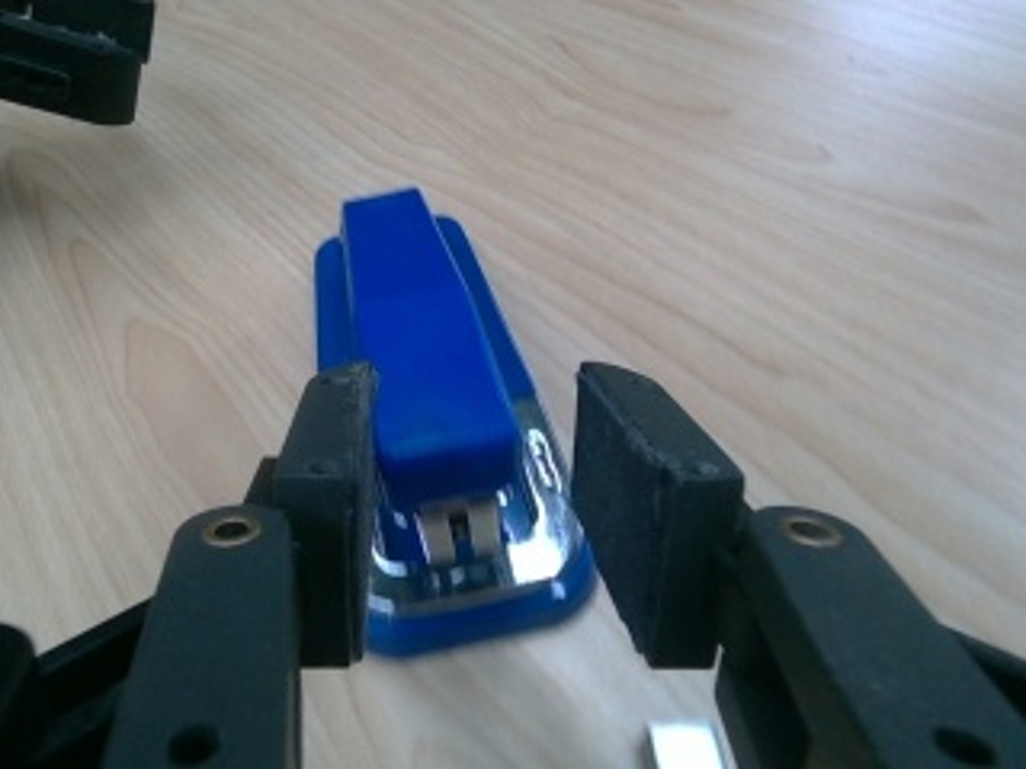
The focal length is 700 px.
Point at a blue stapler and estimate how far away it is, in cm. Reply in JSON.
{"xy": [482, 562], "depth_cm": 14.3}
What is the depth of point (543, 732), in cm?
13.5
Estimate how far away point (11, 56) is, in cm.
22.2
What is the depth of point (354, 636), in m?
0.077
